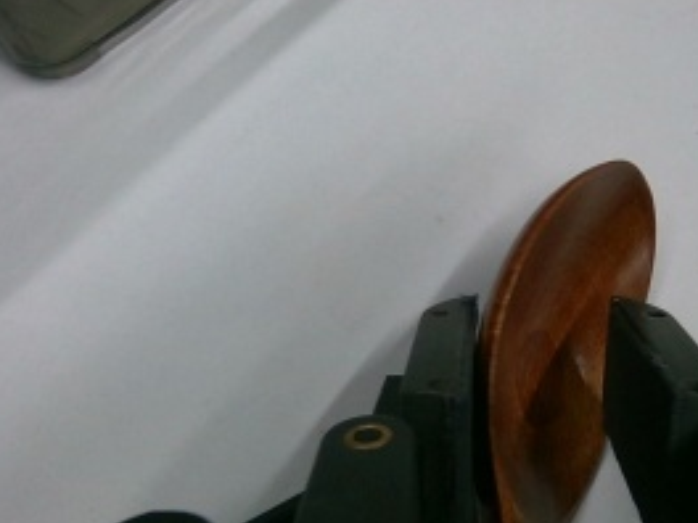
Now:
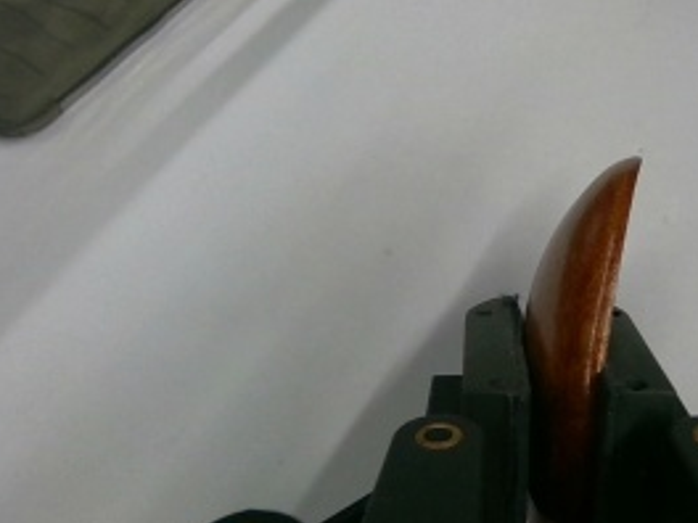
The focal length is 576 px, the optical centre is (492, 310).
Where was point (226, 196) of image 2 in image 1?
[270, 153]
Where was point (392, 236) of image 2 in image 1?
[444, 204]
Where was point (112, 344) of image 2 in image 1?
[145, 299]
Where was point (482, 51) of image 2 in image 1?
[537, 24]
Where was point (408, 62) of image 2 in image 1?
[461, 30]
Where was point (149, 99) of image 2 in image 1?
[191, 50]
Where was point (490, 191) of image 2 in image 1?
[546, 164]
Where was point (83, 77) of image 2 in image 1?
[124, 22]
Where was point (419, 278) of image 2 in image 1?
[472, 248]
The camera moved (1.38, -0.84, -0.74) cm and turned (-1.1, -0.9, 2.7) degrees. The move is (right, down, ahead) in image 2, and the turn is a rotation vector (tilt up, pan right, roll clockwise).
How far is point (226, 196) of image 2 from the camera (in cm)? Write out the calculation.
In image 1: (270, 153)
Lens distortion: small
Corrected for the turn = (270, 153) rotated by (1.1, 0.9, -2.7) degrees = (272, 152)
Shift in x = 272 − 226 = 46 px
Pixels from centre = 272 − 492 = -220 px
Depth = (focal length × move right − pixels from centre × move ahead) ÷ shift = (576 × 1.38 − (-220) × (-0.74)) ÷ 46 = (794.88 − 162.8) ÷ 46 = 632.08 ÷ 46 = 13.7 cm
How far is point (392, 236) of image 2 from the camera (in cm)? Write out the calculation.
In image 1: (444, 204)
Lens distortion: small
Corrected for the turn = (444, 204) rotated by (1.1, 0.9, -2.7) degrees = (448, 195)
Shift in x = 448 − 392 = 56 px
Pixels from centre = 448 − 492 = -44 px
Depth = (focal length × move right − pixels from centre × move ahead) ÷ shift = (576 × 1.38 − (-44) × (-0.74)) ÷ 56 = (794.88 − 32.56) ÷ 56 = 762.32 ÷ 56 = 13.6 cm
